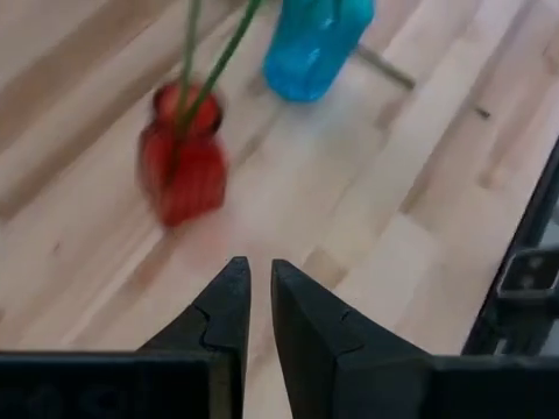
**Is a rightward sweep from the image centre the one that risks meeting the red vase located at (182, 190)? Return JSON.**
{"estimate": "no"}

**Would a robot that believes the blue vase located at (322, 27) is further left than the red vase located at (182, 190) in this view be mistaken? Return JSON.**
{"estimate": "yes"}

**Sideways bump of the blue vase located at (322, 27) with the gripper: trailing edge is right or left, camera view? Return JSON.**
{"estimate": "left"}

